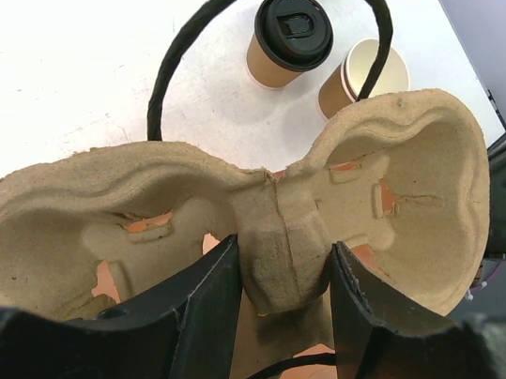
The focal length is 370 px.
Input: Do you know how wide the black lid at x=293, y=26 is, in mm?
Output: It measures about 86 mm.
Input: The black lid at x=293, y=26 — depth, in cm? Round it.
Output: Estimated at 38 cm.
